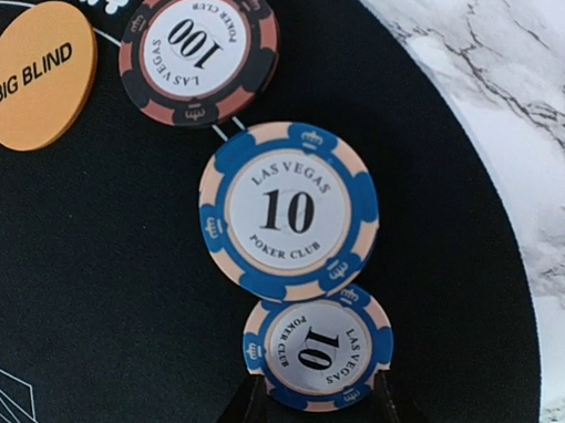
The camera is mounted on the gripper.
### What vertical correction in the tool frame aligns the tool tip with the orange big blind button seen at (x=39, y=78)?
Up by 8.0 cm.

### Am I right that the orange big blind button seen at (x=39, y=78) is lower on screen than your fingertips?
No.

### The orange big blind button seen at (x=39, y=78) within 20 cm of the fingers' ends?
Yes.

